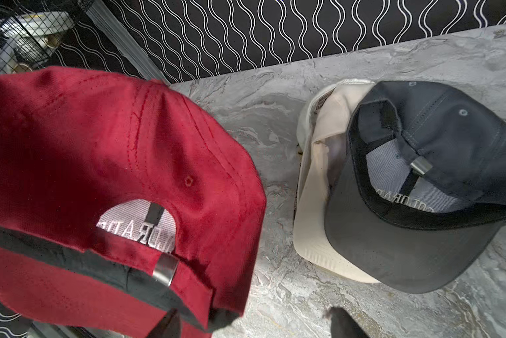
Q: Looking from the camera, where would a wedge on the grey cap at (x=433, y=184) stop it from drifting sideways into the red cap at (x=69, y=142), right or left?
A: left
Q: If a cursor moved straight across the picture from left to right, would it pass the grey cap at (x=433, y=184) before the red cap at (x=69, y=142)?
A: no
